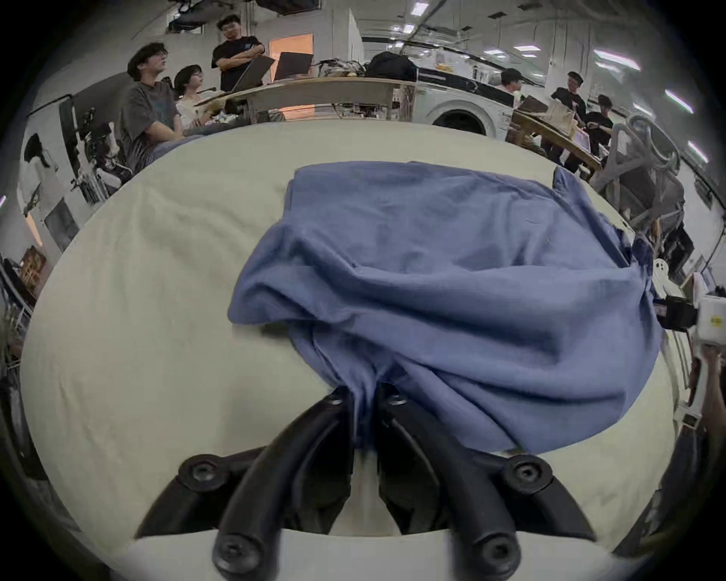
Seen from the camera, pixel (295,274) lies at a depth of 118 millimetres.
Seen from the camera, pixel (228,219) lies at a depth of 168 millimetres.
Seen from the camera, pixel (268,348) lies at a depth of 105 millimetres.
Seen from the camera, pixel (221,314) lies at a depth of 112 millimetres.
